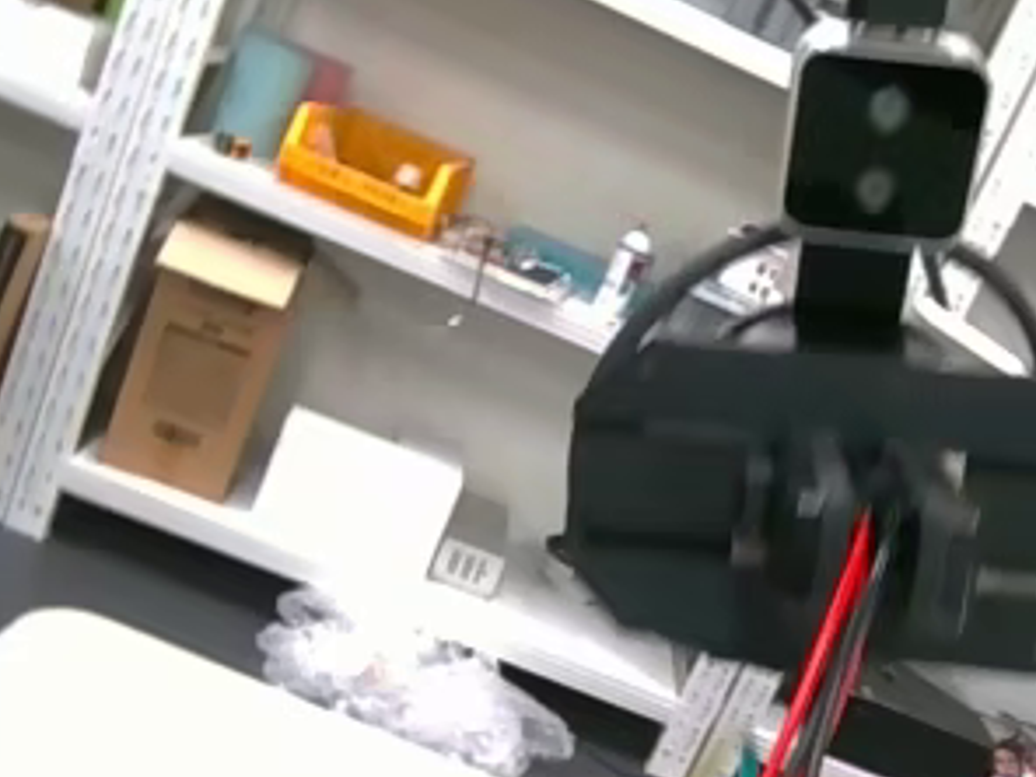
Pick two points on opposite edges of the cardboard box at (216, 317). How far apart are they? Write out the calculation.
True size ~ 51.3 cm
Endpoints: (168, 479), (245, 221)
Apparent size = sqrt((245 - 168)**2 + (479 - 221)**2) = 269 px
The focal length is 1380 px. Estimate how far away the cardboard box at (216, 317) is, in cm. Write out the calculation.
Depth = focal length * true size / apparent size = 1380 * 51.3 / 269 = 263.2 cm
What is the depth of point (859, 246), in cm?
31.1
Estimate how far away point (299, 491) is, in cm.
257.6
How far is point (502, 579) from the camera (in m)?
2.860
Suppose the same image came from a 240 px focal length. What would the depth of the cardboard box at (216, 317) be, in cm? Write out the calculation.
Depth = focal length * true size / apparent size = 240 * 51.3 / 269 = 45.8 cm
